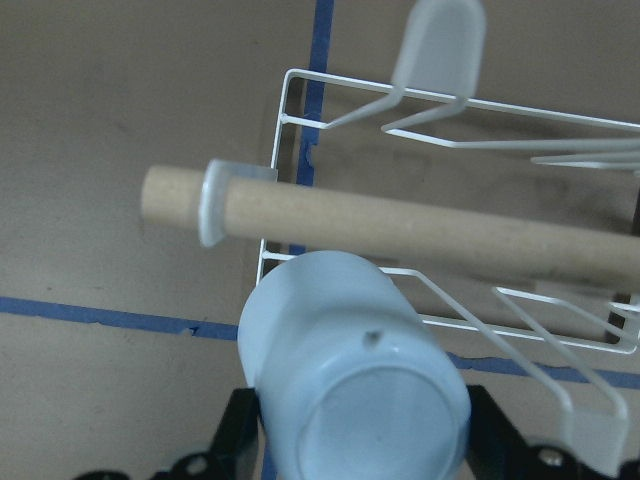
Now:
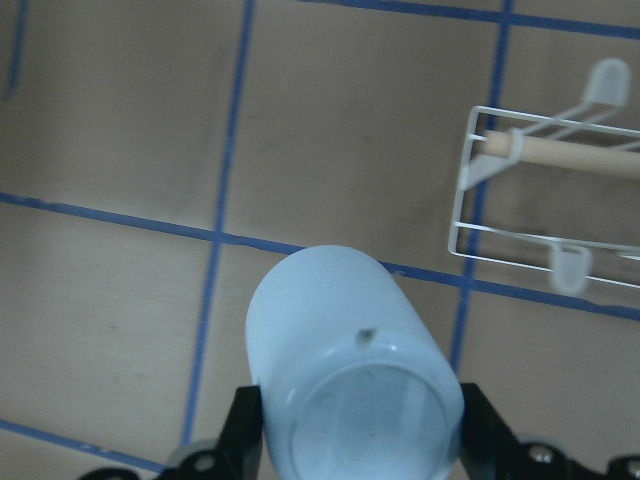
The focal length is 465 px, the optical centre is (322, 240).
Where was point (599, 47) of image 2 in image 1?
out of view
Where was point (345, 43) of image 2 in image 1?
out of view
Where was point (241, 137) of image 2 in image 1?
out of view
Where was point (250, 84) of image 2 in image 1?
out of view
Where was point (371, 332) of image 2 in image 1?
moved
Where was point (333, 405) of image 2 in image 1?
moved
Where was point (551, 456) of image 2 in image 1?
on the gripper
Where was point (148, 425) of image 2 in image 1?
out of view
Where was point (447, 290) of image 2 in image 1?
hidden
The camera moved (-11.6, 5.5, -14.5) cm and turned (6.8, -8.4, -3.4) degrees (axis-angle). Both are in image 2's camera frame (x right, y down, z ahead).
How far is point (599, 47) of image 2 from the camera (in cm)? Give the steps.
In image 1: out of view, so can't triangulate
Estimated depth ≈ 40.5 cm
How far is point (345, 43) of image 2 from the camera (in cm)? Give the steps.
In image 1: out of view, so can't triangulate
Estimated depth ≈ 43.7 cm
